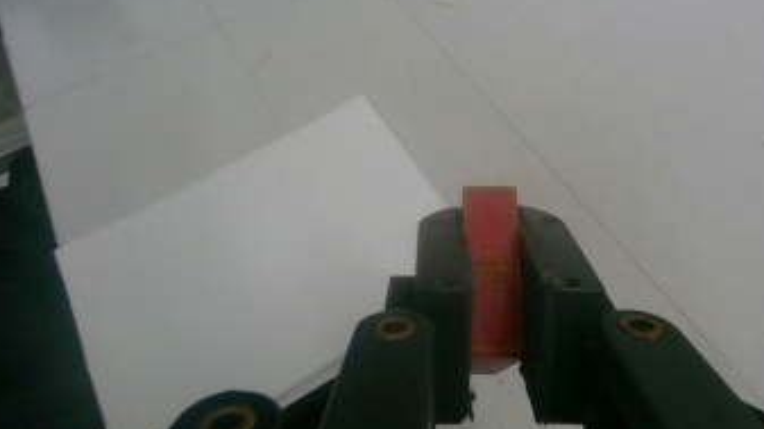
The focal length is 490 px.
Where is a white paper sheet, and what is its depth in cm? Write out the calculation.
Location: (225, 284)
Edges: (89, 369), (421, 177)
Size in pixels = √((421 − 89)² + (369 − 177)²) = 384 px
True size ≈ 14.8 cm
Depth = focal length × true size ÷ size in pixels = 490 × 14.8 ÷ 384 = 18.9 cm
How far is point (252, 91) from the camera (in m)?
0.25
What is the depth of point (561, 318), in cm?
7.5
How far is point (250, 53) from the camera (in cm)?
26.1
